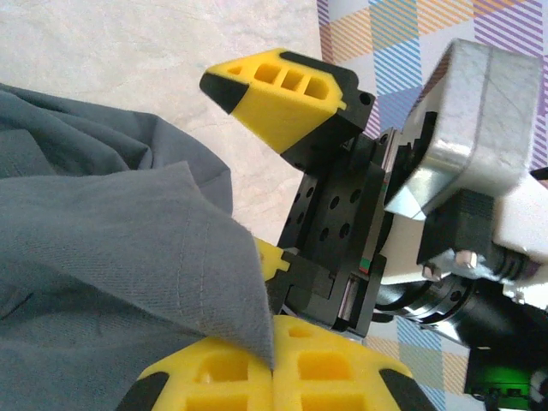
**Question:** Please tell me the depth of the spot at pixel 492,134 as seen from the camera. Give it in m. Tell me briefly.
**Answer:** Approximately 0.079 metres.

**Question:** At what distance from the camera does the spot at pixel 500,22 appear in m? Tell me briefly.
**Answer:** 0.535 metres.

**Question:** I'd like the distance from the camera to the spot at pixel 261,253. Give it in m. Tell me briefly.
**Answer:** The spot at pixel 261,253 sits about 0.120 metres away.

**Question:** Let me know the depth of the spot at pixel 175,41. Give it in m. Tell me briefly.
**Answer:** 0.397 metres.

